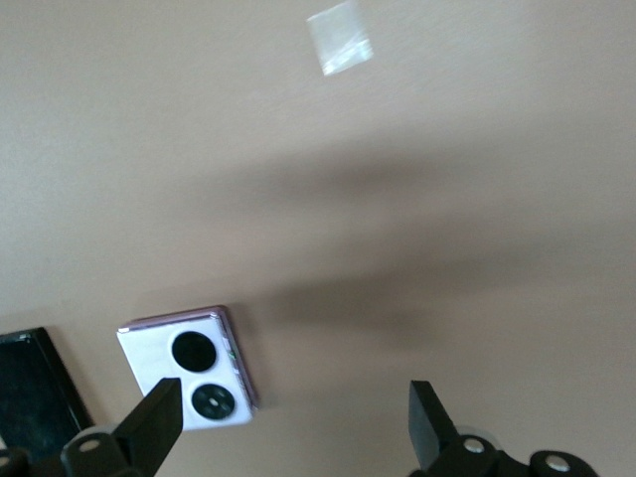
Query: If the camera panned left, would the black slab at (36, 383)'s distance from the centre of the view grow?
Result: No
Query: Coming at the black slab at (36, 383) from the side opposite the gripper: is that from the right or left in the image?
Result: Left
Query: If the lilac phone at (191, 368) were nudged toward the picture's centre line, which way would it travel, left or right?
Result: Right
